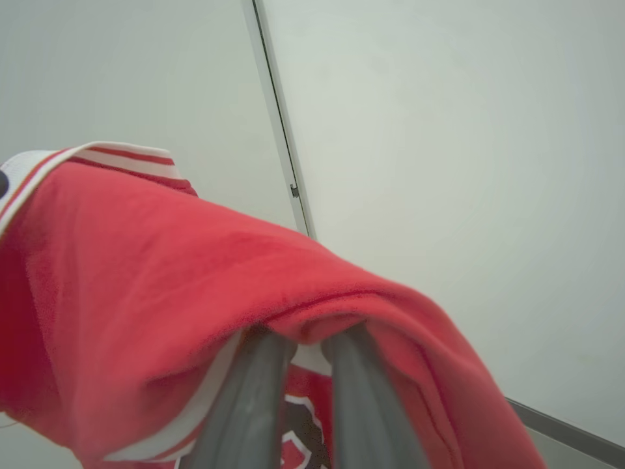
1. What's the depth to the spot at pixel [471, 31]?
About 43.9 centimeters.
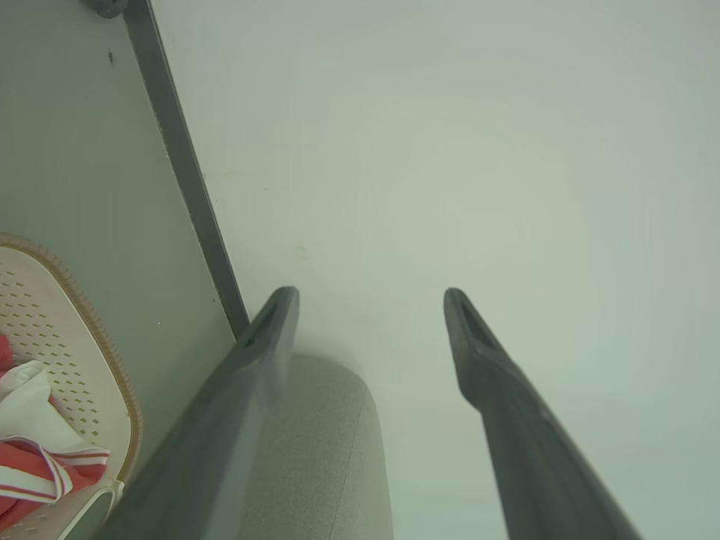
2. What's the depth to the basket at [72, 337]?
About 33.0 centimeters.
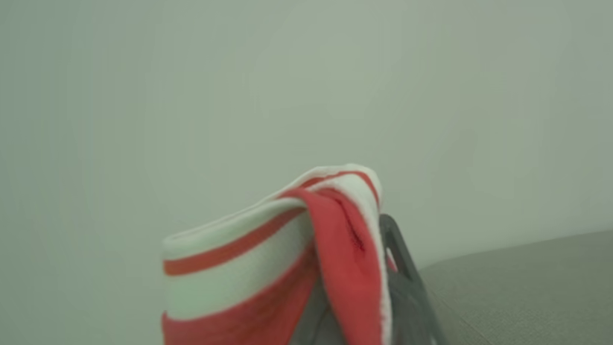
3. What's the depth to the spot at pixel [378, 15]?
About 58.3 centimeters.
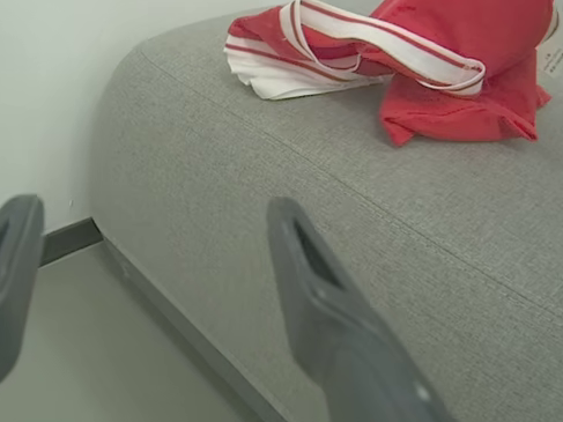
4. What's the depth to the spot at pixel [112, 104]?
About 56.6 centimeters.
